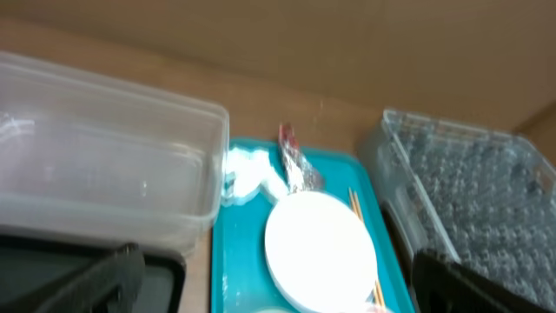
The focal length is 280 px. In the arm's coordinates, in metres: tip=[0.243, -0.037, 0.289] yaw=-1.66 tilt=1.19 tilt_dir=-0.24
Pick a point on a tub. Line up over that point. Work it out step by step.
Tub: pixel (103, 165)
Where the gripper would land: below the picture
Gap right in the picture ~ -0.154 m
Gap up in the picture ~ 0.215 m
Picture right, in the arm's axes = (cos(yaw), sin(yaw)) = (cos(-1.66), sin(-1.66)) = (-0.089, -0.996)
Picture up, in the arm's axes = (-sin(yaw), cos(yaw)) = (0.996, -0.089)
Move = gap right * picture right + gap up * picture up = -0.154 * (-0.089, -0.996) + 0.215 * (0.996, -0.089) = (0.228, 0.134) m
New position = tip + move = (0.243, -0.037) + (0.228, 0.134) = (0.471, 0.097) m
Length of the move = sqrt(0.228**2 + 0.134**2) = 0.264 m
Lined up before moving (within 0.02 m)? 0.264 >= 0.02, so no
